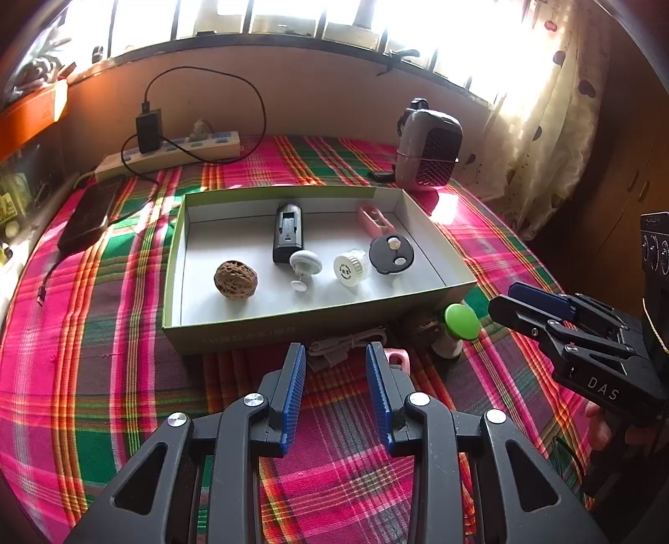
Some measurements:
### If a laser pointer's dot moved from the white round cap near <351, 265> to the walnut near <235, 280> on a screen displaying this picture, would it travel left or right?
Left

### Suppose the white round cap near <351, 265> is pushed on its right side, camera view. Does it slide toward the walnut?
Yes

